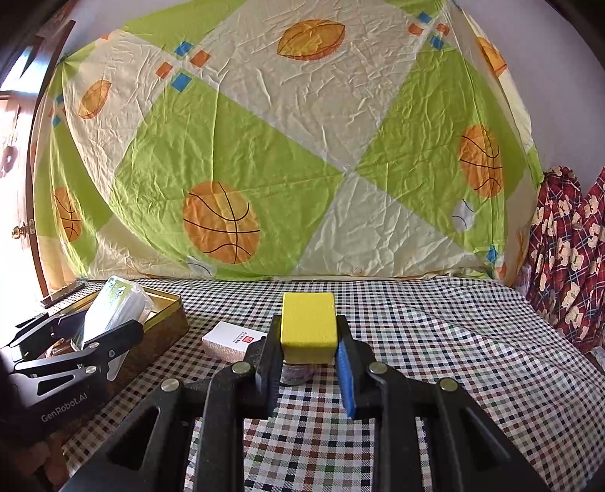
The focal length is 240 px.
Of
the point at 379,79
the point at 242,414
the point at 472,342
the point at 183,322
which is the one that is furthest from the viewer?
the point at 379,79

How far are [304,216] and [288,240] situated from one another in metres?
0.052

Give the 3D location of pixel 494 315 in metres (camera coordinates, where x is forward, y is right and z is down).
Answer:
(0.284, 0.320, 0.109)

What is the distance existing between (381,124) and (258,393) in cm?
44.2

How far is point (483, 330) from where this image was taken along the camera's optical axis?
0.255 metres

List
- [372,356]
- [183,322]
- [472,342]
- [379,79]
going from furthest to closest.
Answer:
[379,79], [183,322], [472,342], [372,356]

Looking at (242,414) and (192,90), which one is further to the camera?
(192,90)

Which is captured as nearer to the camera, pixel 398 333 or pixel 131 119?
pixel 398 333

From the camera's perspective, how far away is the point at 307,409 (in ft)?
0.579

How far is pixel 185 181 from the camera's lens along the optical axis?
0.402 metres

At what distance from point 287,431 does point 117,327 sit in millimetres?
155

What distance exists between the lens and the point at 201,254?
17.34 inches

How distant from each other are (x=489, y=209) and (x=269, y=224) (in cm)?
46.3

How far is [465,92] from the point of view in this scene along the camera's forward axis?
1.129 ft

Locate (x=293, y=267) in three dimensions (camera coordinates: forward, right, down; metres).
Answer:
(0.446, -0.017, 0.040)

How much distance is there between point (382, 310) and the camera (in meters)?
0.343

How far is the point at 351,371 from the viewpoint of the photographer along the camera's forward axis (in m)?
0.074

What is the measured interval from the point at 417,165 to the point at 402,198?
0.073 meters

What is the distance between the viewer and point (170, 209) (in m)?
0.416

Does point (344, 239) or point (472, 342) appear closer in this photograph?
point (472, 342)

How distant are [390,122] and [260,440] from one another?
0.492 m

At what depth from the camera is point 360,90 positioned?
1.191ft

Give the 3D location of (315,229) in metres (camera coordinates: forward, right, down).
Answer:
(0.423, 0.023, -0.029)
